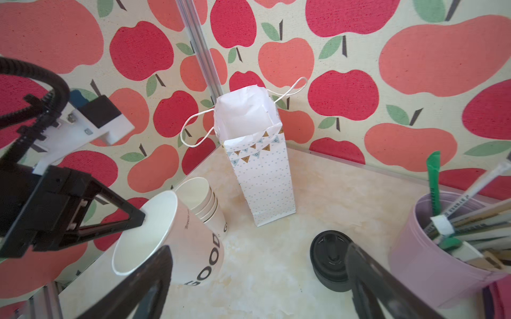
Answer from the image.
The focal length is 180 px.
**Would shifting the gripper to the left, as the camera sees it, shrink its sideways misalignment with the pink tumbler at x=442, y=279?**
no

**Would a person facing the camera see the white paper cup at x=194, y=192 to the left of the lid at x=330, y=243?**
no

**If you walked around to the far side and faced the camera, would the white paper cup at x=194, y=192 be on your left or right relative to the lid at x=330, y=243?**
right

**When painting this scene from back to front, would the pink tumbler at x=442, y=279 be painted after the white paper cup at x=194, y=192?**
yes

